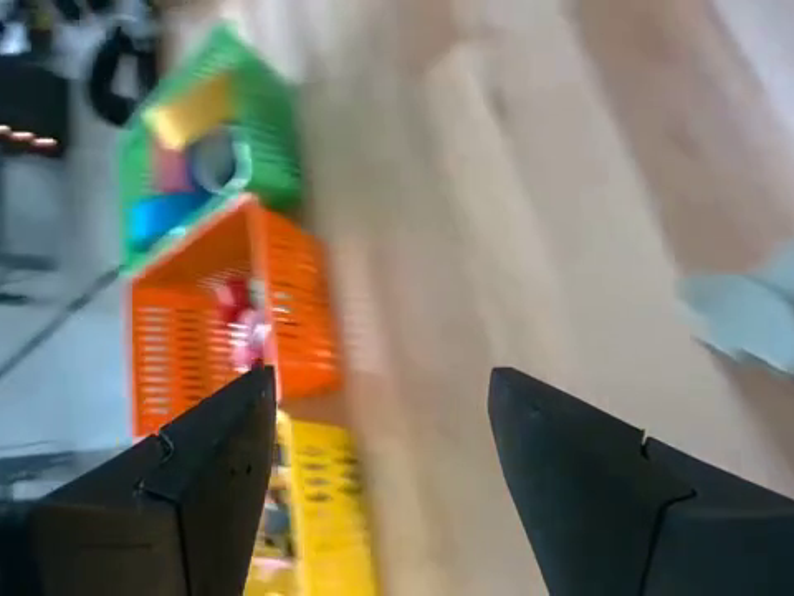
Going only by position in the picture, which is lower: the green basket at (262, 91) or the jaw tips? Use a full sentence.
In the picture, the jaw tips appear lower than the green basket at (262, 91).

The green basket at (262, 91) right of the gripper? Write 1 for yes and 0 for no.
0

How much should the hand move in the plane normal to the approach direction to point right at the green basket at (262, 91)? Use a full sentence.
The gripper should go 6 cm to the left and 7 cm up.

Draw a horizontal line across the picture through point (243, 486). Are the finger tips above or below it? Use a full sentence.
The finger tips appear above point (243, 486) in the picture.

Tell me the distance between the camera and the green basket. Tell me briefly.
About 33 cm from the camera.

